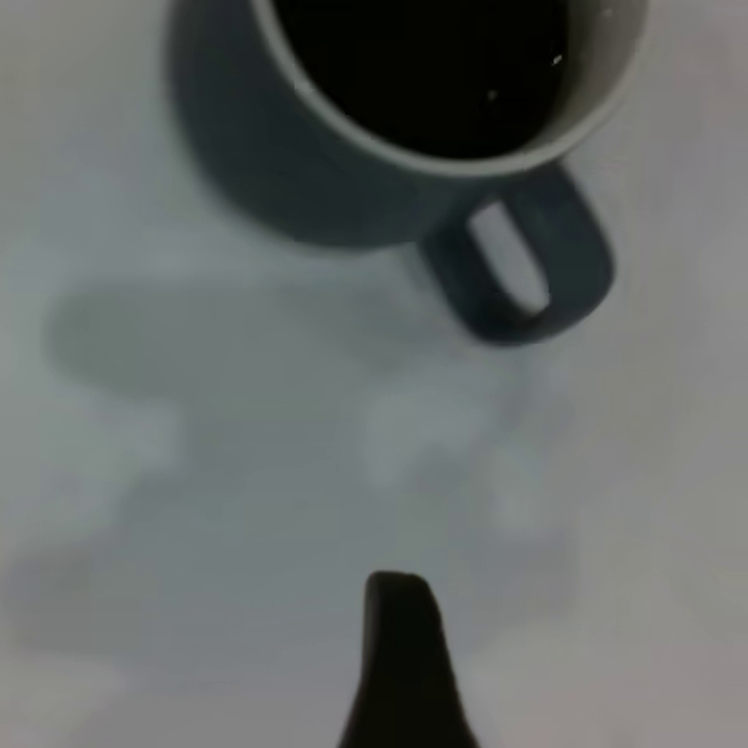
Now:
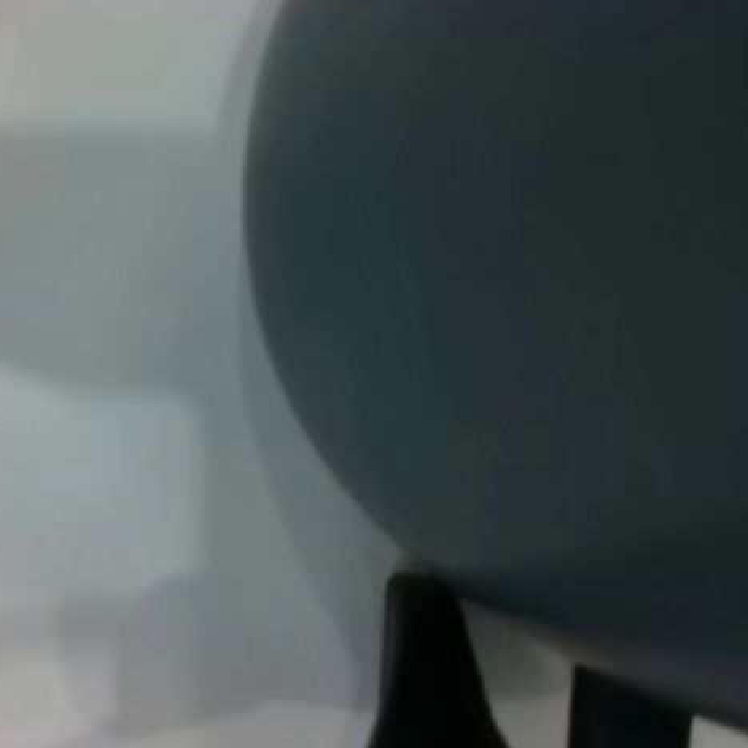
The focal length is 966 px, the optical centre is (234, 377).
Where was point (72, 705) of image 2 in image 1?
[53, 144]
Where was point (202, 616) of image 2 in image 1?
[100, 84]
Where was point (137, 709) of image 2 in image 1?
[86, 139]
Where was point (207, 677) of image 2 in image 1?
[114, 114]
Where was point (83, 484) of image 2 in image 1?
[16, 33]
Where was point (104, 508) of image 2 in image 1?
[30, 43]
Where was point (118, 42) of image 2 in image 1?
out of view
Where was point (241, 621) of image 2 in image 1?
[120, 82]
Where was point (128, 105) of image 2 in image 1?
out of view
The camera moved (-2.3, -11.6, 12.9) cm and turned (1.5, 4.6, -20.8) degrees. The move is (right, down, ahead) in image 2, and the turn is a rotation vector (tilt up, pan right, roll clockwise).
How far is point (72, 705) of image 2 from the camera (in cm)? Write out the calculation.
In image 1: (53, 144)
Lens distortion: small
Corrected for the turn = (53, 144) rotated by (-1.5, -4.6, 20.8) degrees = (66, 104)
Shift in y = 104 − 705 = -601 px
Pixels from centre = 104 − 377 = -273 px
Depth = (focal length × move down − pixels from centre × move ahead) / shift = (966 × (-11.6) − (-273) × 12.9) / (-601) = (-11205.6 − (-3521.7)) / (-601) = -7683.9 / (-601) = 12.8 cm
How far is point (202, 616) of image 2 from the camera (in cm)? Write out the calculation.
In image 1: (100, 84)
Lens distortion: small
Corrected for the turn = (100, 84) rotated by (-1.5, -4.6, 20.8) degrees = (132, 66)
Shift in y = 66 − 616 = -550 px
Pixels from centre = 66 − 377 = -311 px
Depth = (focal length × move down − pixels from centre × move ahead) / shift = (966 × (-11.6) − (-311) × 12.9) / (-550) = (-11205.6 − (-4011.9)) / (-550) = -7193.7 / (-550) = 13.1 cm
